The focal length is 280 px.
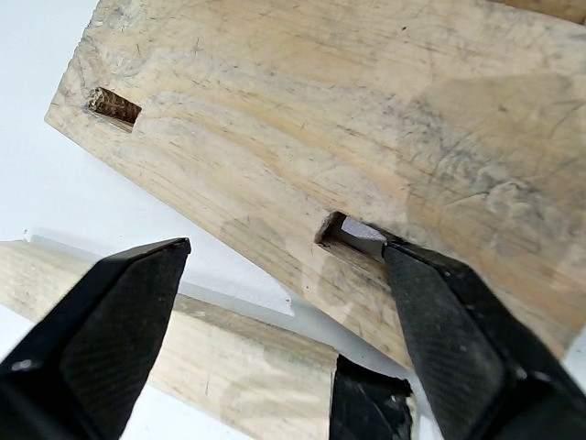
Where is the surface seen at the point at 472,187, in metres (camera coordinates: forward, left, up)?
(0.087, -0.056, 0.015)

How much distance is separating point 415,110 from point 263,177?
2.36 inches

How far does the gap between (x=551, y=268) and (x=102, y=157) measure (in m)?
0.19

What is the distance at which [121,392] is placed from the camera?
0.211ft

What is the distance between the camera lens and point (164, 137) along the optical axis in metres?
0.13

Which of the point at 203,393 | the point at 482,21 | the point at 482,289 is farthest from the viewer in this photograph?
the point at 203,393

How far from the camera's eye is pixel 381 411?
100 mm

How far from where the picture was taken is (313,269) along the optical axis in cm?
10.6

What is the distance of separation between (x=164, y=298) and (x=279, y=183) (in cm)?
5.8

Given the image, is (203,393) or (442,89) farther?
(203,393)

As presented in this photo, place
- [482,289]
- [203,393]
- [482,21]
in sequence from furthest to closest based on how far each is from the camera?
1. [203,393]
2. [482,21]
3. [482,289]

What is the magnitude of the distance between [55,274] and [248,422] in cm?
13.0

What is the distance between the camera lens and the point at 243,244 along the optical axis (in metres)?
0.12

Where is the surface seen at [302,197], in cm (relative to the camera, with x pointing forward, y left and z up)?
(10.7, -0.4, 1.4)

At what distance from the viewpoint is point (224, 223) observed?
119 millimetres

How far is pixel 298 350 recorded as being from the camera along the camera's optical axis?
112mm

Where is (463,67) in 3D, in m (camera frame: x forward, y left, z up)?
(0.089, -0.055, 0.054)

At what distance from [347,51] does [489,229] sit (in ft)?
0.26

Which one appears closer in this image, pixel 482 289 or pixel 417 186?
pixel 482 289

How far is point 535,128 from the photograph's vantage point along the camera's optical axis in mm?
82

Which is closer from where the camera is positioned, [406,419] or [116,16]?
[406,419]

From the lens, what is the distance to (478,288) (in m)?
0.06

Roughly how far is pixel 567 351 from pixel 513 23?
0.10 meters
